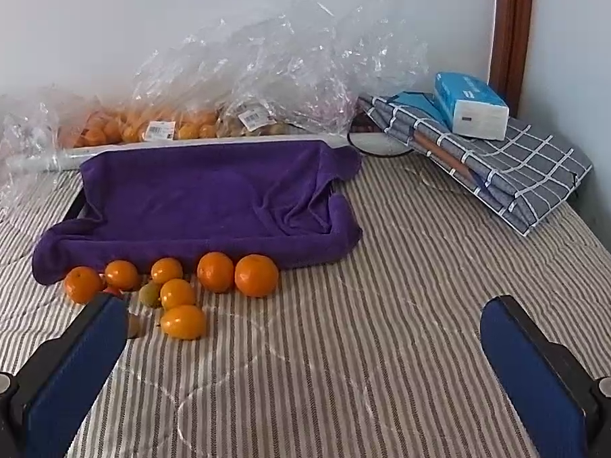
Query: How broad is the big orange seen at <256, 273> in inches? Digits only.
Result: 1.6
Query: Need to know the nearer one: the purple towel seen at <264, 197> or the big orange seen at <256, 273>.
Result: big orange
Query: From the camera, how far is the grey checked cloth seen at <523, 176> in inches? Digits only.
Result: 20.0
Query: If I drew a straight line from the big orange seen at <256, 273> to the grey checked cloth seen at <523, 176>, how long would it be in inches? Digits only.
Result: 14.8
